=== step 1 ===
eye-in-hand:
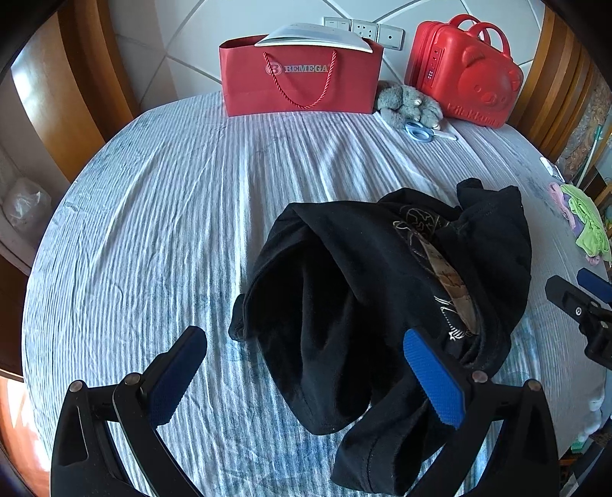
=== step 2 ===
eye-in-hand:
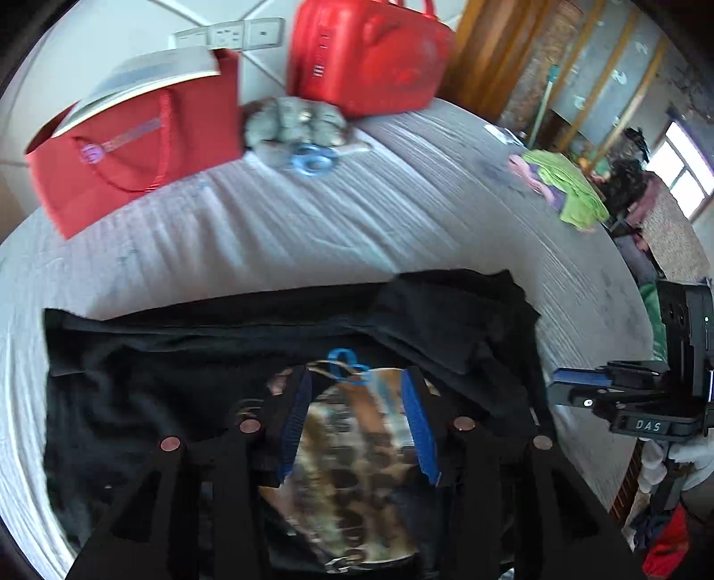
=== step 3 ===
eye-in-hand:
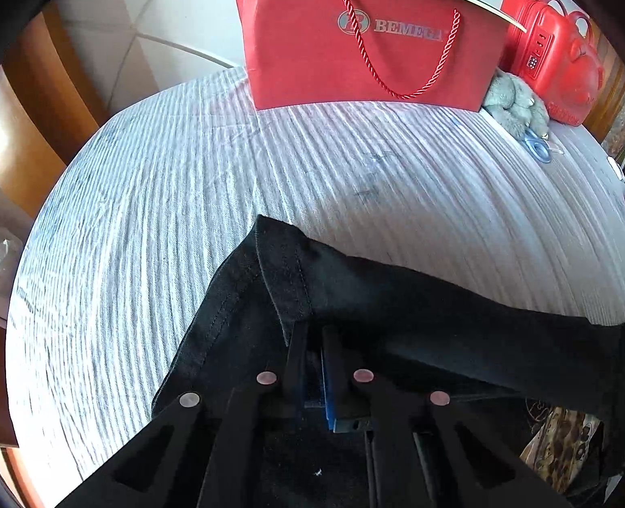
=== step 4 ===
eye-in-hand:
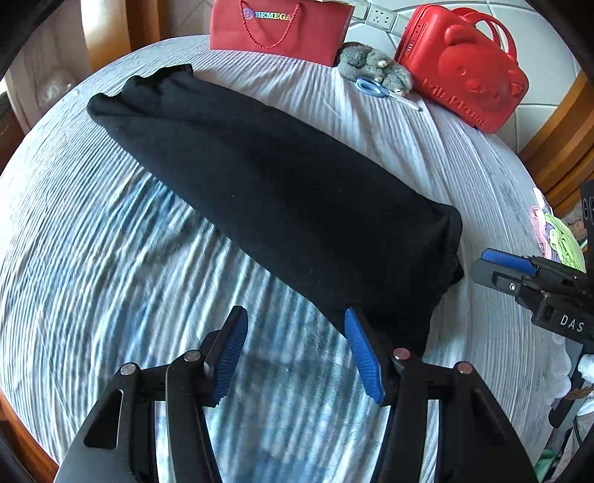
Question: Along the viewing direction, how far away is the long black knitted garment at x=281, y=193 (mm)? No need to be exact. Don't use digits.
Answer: one hundred fifty-one millimetres

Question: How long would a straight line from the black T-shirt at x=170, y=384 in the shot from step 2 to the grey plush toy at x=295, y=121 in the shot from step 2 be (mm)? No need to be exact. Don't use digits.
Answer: three hundred thirty-nine millimetres

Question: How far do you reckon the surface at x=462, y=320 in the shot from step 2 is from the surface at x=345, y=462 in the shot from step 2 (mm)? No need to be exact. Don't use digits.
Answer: one hundred twenty-one millimetres

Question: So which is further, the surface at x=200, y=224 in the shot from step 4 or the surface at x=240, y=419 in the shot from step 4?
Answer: the surface at x=200, y=224 in the shot from step 4

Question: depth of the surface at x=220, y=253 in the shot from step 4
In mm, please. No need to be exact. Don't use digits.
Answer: one hundred fifty-five millimetres

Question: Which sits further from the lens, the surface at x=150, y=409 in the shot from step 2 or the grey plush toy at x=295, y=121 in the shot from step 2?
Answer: the grey plush toy at x=295, y=121 in the shot from step 2

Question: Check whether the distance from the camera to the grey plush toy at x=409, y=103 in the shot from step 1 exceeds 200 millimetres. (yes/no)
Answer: yes

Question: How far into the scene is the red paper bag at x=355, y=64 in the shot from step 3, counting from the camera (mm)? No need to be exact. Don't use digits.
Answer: one hundred ninety millimetres

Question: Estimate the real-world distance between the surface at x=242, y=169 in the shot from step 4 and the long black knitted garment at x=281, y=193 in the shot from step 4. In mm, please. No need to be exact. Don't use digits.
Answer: thirty-six millimetres

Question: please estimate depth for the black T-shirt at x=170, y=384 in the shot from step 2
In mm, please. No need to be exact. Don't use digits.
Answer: one hundred sixty-two millimetres

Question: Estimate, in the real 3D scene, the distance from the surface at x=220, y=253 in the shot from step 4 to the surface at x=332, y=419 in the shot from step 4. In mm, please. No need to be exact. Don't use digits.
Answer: one hundred thirty-six millimetres

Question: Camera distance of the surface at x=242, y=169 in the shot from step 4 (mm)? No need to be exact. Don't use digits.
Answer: one hundred fifty-six millimetres

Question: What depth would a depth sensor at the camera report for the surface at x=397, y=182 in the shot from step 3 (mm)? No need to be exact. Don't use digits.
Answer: one hundred seventy-nine millimetres

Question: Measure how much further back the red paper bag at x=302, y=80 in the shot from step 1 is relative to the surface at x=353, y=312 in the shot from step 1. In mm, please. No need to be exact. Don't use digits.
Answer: one hundred fifty-four millimetres

